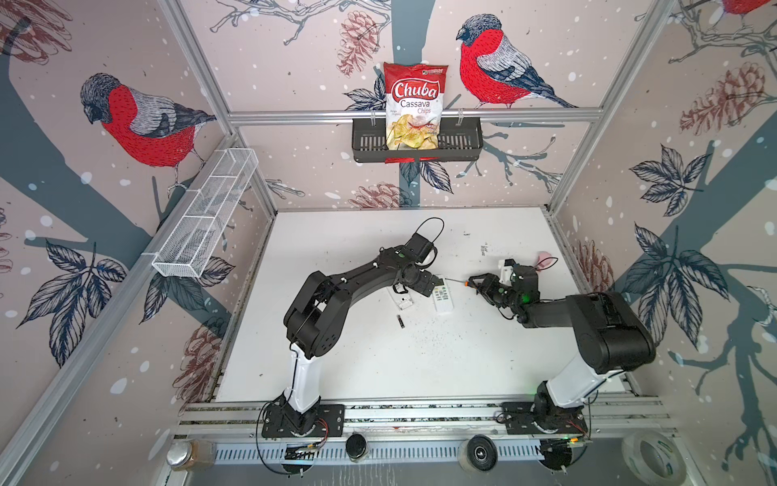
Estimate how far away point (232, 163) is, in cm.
94.3
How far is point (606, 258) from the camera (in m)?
0.957
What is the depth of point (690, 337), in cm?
68.4
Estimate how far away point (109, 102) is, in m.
0.597
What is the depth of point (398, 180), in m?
1.182
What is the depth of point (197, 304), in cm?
83.2
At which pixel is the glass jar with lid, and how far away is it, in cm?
(182, 455), 61.1 cm
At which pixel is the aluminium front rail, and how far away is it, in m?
(425, 431), 0.734 m
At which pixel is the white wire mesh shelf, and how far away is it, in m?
(188, 247), 0.718 m
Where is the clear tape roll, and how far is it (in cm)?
(655, 457), 70.5 cm
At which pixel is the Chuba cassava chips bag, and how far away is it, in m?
(415, 94), 0.843 m
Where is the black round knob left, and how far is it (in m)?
(356, 446), 0.624 m
